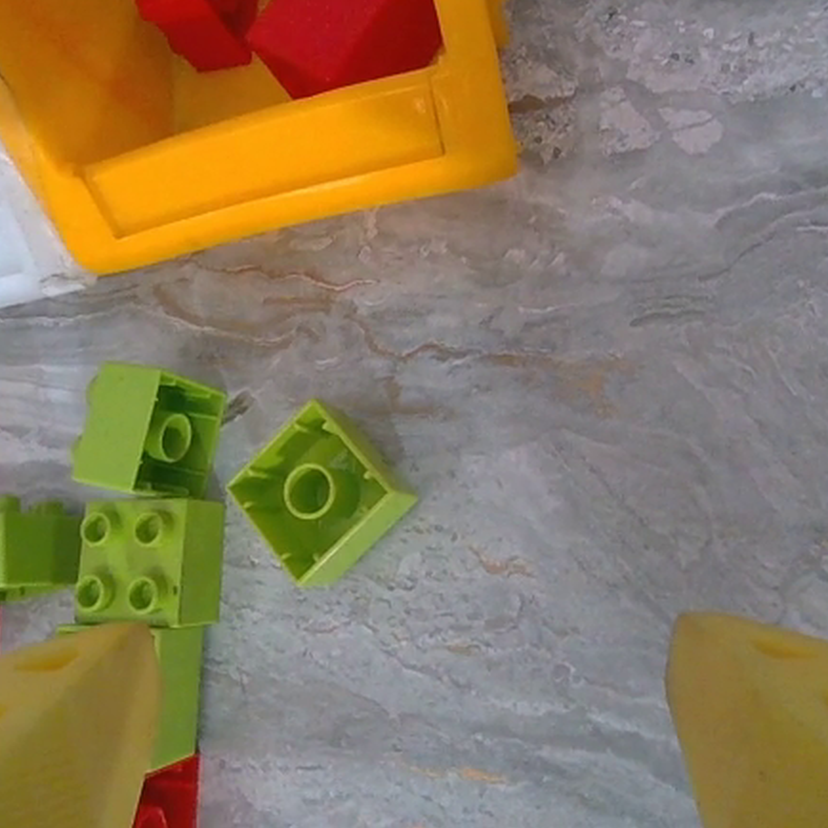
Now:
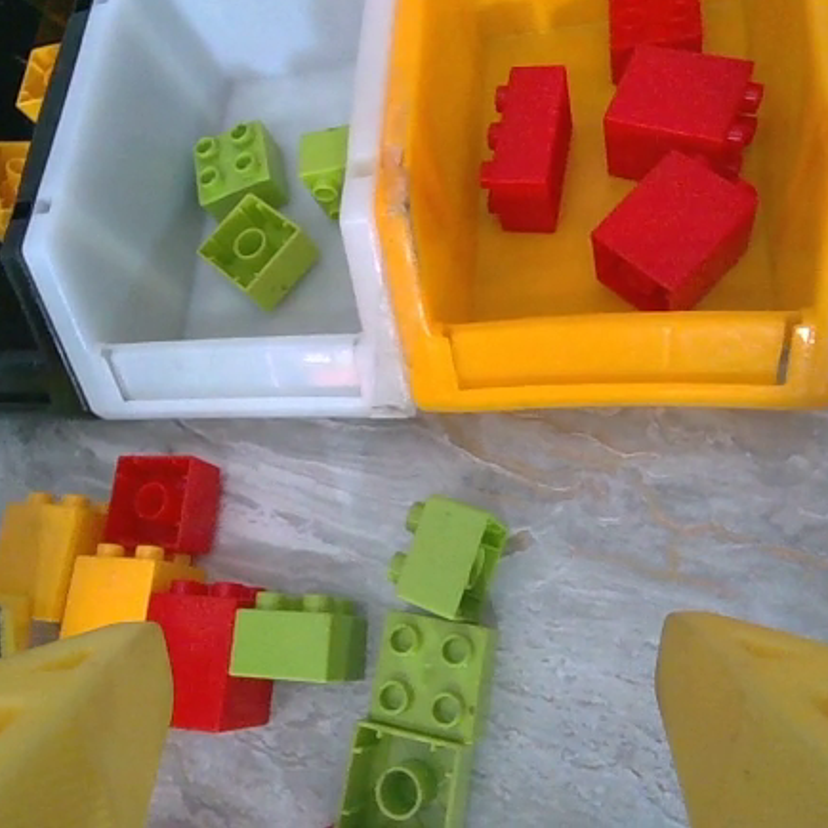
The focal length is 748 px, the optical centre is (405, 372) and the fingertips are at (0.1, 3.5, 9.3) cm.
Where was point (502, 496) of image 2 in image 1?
[219, 359]
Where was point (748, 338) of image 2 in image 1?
[393, 108]
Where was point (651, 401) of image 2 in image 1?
[319, 209]
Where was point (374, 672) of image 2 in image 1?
[74, 570]
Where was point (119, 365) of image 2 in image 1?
out of view
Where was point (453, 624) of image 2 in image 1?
[150, 502]
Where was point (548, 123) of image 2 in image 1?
out of view
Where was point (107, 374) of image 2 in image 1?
out of view
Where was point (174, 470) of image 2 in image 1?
out of view
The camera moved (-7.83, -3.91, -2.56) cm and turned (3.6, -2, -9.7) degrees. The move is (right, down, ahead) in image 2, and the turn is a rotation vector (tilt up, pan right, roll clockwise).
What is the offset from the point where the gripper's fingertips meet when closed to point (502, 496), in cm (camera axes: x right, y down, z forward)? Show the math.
In image 1: (219, 359)
Lens distortion: small
Corrected for the turn = (219, 359) rotated by (-3.6, 2, 9.7) degrees = (247, 377)
Shift in x = 247 − 502 = -255 px
Pixels from centre = 247 − 405 = -158 px
Depth = (focal length × move right − pixels from centre × move ahead) ÷ shift = (748 × (-7.83) − (-158) × (-2.56)) ÷ (-255) = (-5856.84 − 404.48) ÷ (-255) = -6261.32 ÷ (-255) = 24.6 cm
Right of the camera = (x − centre x) × depth ÷ focal length = (502 − 405) × 24.6 ÷ 748 = 3.2 cm
Down from the camera = (y − centre y) × depth ÷ focal length = (496 − 372) × 24.6 ÷ 748 = 4.1 cm
From the fingertips = (right, down, depth) − fingertips = (3.2, 4.1, 24.6) − (0.1, 3.5, 9.3) = (3.1, 0.6, 15.3) cm
Is that point where the fingertips would close? no
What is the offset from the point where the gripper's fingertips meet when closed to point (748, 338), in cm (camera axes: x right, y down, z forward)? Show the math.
In image 1: (393, 108)
Lens distortion: small
Corrected for the turn = (393, 108) rotated by (-3.6, 2, 9.7) degrees = (459, 163)
Shift in x = 459 − 748 = -289 px
Pixels from centre = 459 − 405 = 54 px
Depth = (focal length × move right − pixels from centre × move ahead) ÷ shift = (748 × (-7.83) − 54 × (-2.56)) ÷ (-289) = (-5856.84 − (-138.24)) ÷ (-289) = -5718.6 ÷ (-289) = 19.8 cm
Right of the camera = (x − centre x) × depth ÷ focal length = (748 − 405) × 19.8 ÷ 748 = 9.1 cm
Down from the camera = (y − centre y) × depth ÷ focal length = (338 − 372) × 19.8 ÷ 748 = -0.9 cm
From the fingertips = (right, down, depth) − fingertips = (9.1, -0.9, 19.8) − (0.1, 3.5, 9.3) = (9.0, -4.4, 10.5) cm
Is that point where the fingertips would close? no
